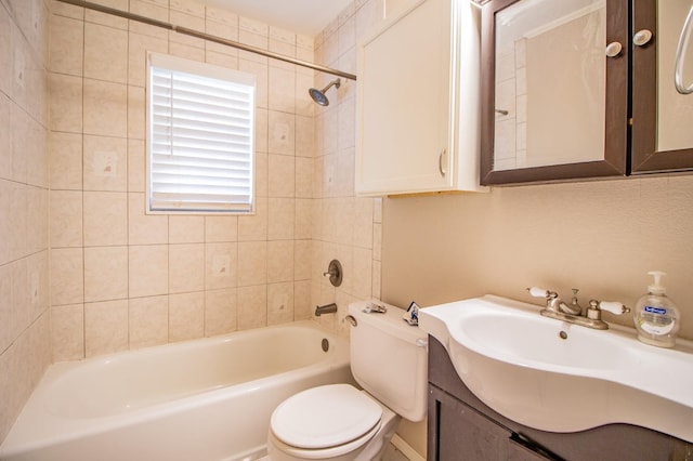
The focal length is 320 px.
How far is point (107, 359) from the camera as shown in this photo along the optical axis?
1.72m

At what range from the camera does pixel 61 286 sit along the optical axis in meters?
1.67

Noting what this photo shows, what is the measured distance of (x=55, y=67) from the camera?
163 cm

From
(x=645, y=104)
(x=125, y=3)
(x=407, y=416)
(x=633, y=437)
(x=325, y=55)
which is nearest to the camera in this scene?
(x=633, y=437)

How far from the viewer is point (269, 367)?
7.02 feet

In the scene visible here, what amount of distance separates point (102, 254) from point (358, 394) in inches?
61.8

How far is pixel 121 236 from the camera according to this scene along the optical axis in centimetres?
180

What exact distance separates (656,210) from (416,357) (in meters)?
0.82

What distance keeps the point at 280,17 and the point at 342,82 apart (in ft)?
2.05

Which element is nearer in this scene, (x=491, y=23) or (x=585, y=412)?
(x=585, y=412)

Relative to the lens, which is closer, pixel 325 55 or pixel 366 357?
pixel 366 357

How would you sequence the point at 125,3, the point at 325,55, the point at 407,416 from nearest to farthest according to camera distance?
the point at 407,416 → the point at 125,3 → the point at 325,55

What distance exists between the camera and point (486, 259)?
3.84 feet

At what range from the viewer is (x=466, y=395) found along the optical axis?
2.78 feet

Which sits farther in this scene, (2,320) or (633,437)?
(2,320)

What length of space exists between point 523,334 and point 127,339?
2.03 metres

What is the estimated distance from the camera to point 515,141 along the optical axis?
1001 millimetres

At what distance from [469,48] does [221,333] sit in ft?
6.80

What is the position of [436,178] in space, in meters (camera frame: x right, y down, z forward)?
(0.31, -0.18, 1.09)

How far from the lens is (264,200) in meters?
2.22

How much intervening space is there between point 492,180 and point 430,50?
508 millimetres

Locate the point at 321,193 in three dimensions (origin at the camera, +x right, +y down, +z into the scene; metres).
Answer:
(-0.18, -0.27, 2.29)

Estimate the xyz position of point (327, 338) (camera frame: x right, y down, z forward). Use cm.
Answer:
(-12, 69, 202)
